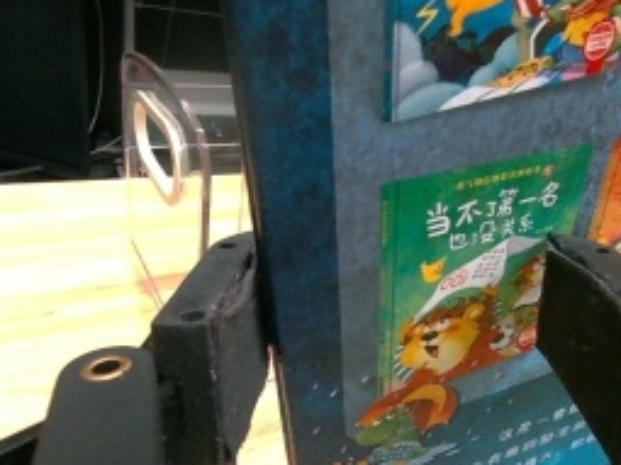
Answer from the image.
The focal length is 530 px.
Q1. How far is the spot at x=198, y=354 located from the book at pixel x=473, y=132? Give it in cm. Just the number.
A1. 5.2

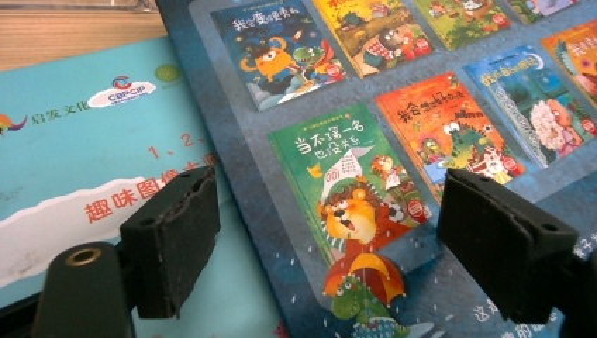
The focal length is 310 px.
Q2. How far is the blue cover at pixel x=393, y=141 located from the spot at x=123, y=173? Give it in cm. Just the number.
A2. 9.7

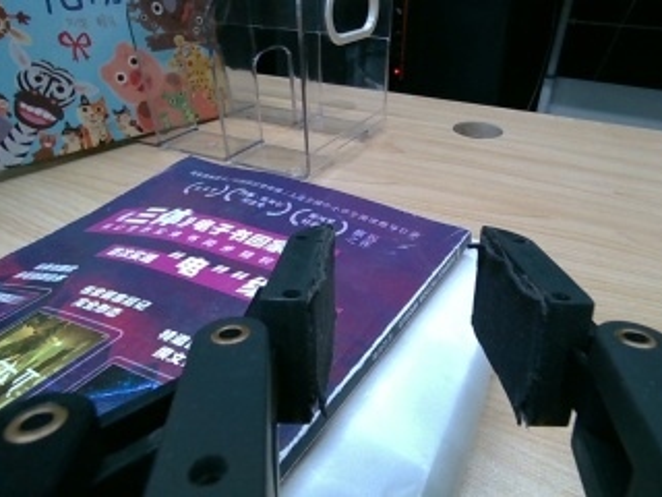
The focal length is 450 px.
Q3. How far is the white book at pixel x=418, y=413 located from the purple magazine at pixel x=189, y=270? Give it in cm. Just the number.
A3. 10.5

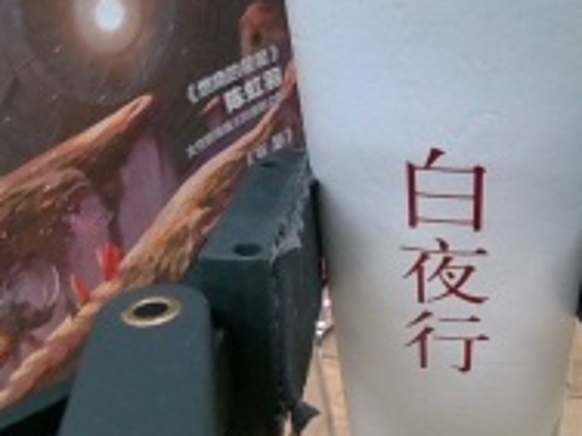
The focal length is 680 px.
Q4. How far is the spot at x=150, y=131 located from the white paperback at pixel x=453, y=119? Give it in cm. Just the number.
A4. 15.0

